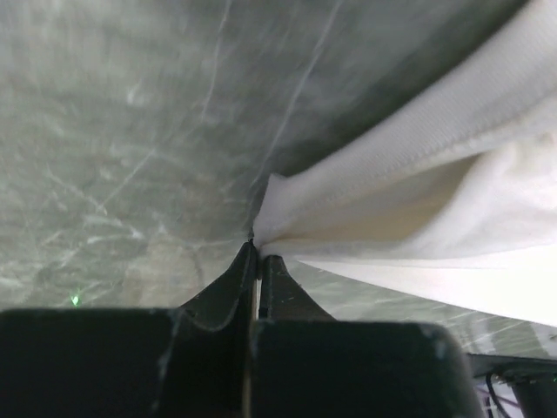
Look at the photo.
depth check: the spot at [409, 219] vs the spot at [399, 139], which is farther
the spot at [409, 219]
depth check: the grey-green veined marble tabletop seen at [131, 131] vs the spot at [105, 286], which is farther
the spot at [105, 286]
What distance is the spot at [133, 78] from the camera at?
8.6 cm
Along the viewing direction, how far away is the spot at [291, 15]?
7.6 cm
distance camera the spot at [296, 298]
8.7 cm
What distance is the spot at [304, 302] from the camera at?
8.5 cm
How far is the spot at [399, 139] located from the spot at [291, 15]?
4.7 cm
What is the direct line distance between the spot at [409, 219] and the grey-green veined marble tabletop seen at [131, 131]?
10.2 cm
